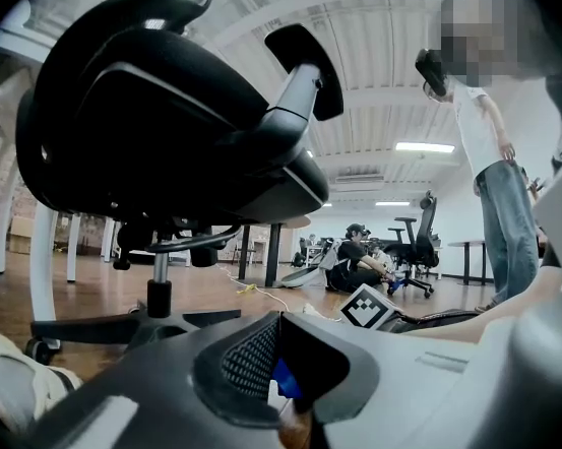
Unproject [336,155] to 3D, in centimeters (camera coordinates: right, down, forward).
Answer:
(142.7, -177.0, 366.9)

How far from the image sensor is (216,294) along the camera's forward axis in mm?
970

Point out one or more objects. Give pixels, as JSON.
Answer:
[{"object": "person", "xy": [492, 181]}]

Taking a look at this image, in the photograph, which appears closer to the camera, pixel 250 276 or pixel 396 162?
pixel 250 276

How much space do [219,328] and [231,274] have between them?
80.37 inches

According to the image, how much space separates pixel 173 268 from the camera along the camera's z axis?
5.387ft

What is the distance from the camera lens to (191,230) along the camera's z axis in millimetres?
290

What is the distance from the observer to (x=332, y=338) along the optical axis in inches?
2.41

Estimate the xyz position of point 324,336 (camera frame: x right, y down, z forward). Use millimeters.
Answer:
(22, 56, 64)

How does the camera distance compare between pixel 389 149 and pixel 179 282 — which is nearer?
pixel 179 282

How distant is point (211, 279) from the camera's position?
1441mm

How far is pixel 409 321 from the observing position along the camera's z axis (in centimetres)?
16.8

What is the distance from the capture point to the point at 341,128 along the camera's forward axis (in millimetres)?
2855

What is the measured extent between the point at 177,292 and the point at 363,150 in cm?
429.4

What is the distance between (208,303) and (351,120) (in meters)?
3.614

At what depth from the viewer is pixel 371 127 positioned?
2647mm

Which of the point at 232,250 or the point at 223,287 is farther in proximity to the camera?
the point at 232,250

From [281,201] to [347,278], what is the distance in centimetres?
145.8
